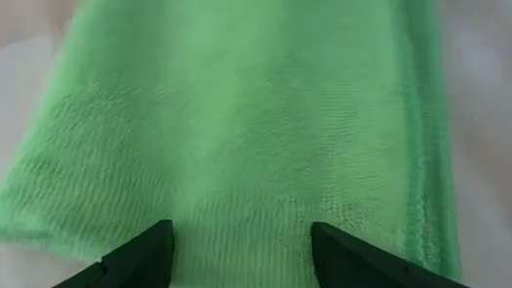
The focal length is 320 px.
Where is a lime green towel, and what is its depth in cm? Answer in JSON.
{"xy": [240, 119], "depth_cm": 12.6}
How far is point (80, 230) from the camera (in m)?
0.109
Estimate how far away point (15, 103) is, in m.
0.132
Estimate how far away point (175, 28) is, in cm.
13.6
